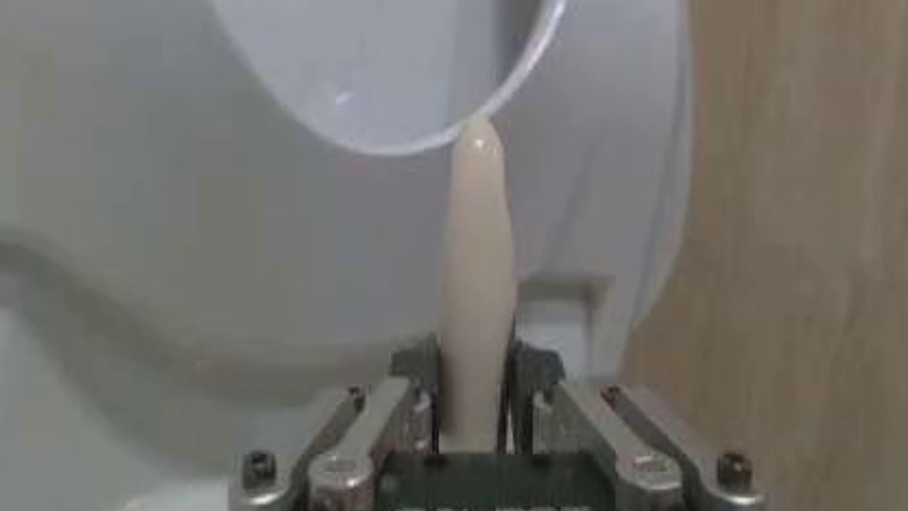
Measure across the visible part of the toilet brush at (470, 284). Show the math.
Physical size ≈ 2.0 cm
Edges: (443, 283), (518, 286)
Apparent size = √((518 - 443)² + (286 - 283)²) = 75 px
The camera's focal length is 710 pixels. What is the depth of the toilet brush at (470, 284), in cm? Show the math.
Distance from the camera = focal length · physical size / apparent size = 710 · 2.0 / 75 = 18.9 cm
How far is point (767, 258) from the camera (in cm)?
60.5
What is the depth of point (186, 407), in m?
0.25
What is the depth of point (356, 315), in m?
0.28
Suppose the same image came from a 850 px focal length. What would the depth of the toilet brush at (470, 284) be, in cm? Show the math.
Distance from the camera = focal length · physical size / apparent size = 850 · 2.0 / 75 = 22.7 cm
